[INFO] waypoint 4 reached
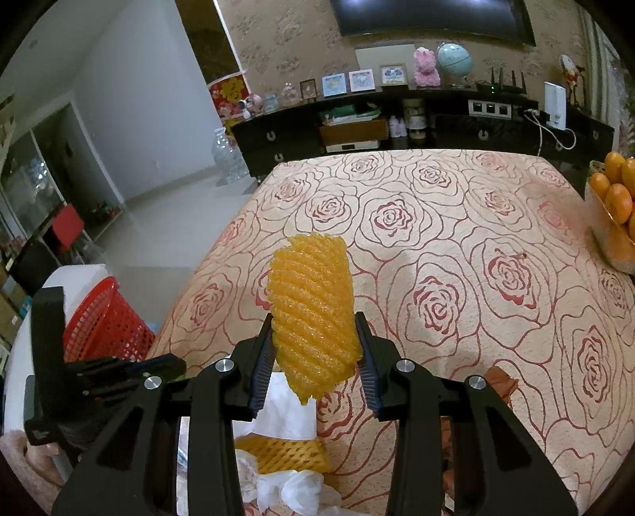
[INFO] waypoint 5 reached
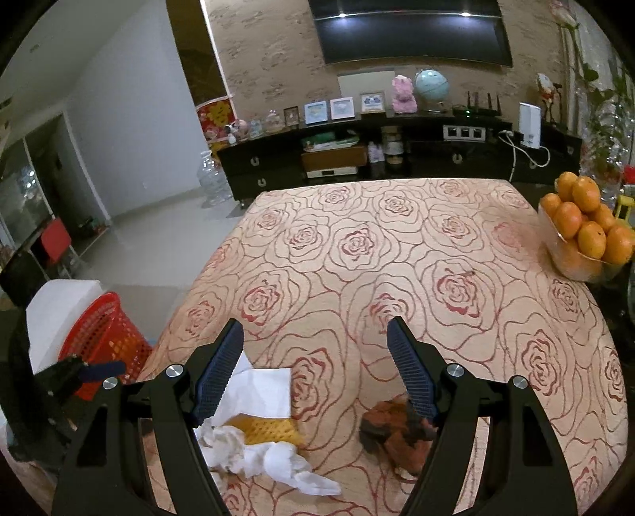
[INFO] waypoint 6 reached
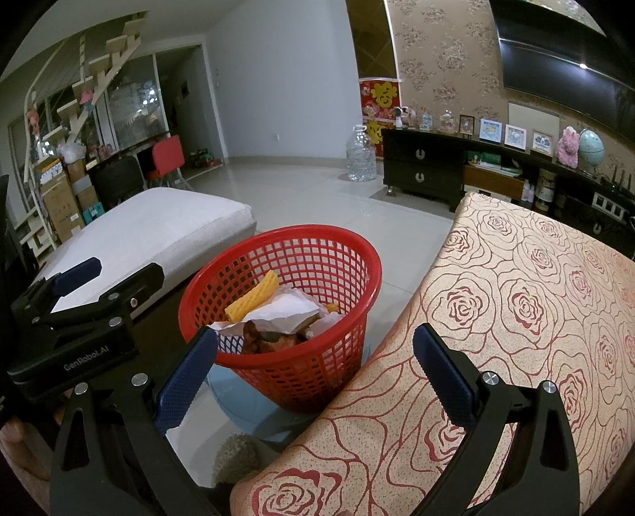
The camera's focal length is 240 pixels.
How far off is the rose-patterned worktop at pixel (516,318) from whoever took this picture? ~21.2 cm
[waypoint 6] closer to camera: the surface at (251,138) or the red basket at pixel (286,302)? The red basket at pixel (286,302)
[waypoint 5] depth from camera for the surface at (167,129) ~169.6 cm
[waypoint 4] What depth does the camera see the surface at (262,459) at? ~12.5 cm
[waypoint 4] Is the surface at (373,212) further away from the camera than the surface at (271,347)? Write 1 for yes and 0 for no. 1
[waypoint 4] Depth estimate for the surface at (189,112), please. ~163.1 cm
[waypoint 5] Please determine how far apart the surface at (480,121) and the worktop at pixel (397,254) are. ~111.0 cm
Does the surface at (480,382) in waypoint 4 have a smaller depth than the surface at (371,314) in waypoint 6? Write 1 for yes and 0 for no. 1
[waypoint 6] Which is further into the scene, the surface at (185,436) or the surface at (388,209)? The surface at (388,209)
